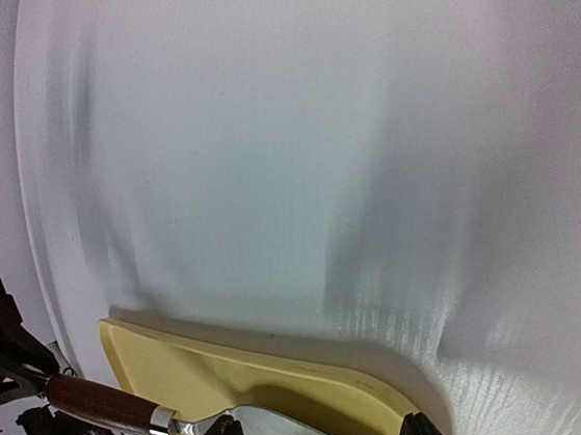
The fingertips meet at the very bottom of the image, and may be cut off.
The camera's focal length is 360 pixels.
**Question:** Are the gripper fingertips closer than 30 centimetres to the yellow board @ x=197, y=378?
**Answer:** Yes

